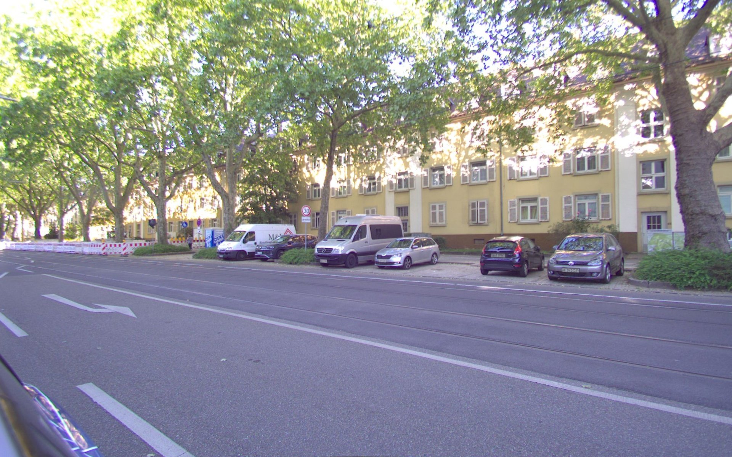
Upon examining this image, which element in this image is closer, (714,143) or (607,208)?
(714,143)

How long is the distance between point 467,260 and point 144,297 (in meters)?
16.1

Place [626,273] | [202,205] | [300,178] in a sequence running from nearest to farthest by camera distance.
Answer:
[626,273] → [300,178] → [202,205]

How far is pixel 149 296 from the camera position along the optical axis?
954 centimetres

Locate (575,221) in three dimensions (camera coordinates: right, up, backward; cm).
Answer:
(1344, 35, -2375)

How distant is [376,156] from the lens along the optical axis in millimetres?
34104

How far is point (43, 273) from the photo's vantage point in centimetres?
1678

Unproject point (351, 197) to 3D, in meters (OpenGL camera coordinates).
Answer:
(-0.86, 2.70, -35.84)

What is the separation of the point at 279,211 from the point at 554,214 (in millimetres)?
25926

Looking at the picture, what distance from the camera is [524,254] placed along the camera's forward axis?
45.7 ft

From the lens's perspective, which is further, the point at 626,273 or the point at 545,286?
the point at 626,273

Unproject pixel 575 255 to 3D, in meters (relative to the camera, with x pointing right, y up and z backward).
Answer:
(6.90, -0.88, -12.20)

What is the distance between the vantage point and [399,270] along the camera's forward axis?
17325 millimetres

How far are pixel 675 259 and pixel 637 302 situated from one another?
545 centimetres

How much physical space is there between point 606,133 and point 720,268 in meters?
15.3

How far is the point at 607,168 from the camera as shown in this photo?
23.1 m

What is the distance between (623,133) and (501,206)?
8175 millimetres

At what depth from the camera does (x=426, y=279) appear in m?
13.6

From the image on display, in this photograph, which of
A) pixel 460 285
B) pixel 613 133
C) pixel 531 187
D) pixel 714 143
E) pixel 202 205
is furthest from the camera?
pixel 202 205

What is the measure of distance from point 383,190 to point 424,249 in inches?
612

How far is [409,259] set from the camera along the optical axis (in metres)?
17.7

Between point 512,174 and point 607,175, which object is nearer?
point 607,175

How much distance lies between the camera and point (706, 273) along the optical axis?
10.5m
